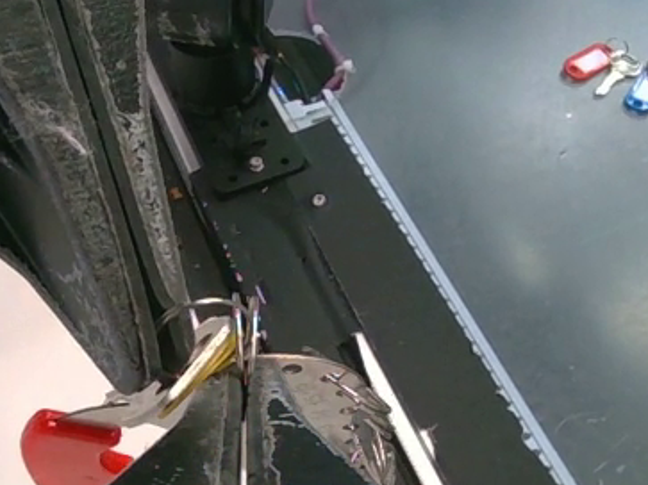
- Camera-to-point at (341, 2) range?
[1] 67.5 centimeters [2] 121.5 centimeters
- [1]
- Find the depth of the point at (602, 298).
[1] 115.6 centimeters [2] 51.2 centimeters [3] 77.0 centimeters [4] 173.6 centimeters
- [2]
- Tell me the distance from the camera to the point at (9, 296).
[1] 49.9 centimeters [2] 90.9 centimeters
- [1]
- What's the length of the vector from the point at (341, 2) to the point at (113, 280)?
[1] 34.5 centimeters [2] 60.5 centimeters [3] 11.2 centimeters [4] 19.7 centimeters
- [2]
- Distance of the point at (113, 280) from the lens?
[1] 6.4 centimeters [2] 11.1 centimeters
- [2]
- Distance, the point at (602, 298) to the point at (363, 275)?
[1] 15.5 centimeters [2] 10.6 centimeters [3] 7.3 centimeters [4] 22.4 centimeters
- [1]
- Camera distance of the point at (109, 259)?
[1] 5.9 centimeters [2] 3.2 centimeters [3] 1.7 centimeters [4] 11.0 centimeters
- [4]
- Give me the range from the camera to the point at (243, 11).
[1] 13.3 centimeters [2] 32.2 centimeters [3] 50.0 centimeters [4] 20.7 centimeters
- [3]
